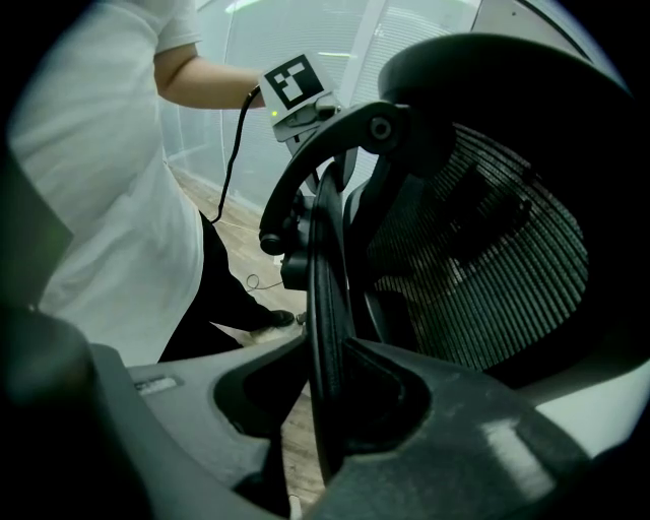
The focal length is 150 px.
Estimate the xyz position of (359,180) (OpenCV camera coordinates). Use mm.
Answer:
(238, -567, 1011)

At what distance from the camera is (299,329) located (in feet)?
3.529

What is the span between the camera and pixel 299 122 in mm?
158

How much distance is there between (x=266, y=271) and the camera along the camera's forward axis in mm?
1246

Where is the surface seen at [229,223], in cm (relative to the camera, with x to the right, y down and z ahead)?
(-102.3, -37.7, 144.3)

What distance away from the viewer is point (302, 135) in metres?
0.176

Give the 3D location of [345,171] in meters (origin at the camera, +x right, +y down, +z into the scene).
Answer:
(0.031, -0.139, 0.219)

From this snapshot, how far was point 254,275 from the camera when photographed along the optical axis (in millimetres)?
1203

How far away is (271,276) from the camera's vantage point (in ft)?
4.037

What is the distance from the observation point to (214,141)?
46.58 inches

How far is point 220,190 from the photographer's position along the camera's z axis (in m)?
1.658

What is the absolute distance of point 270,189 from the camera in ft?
4.527
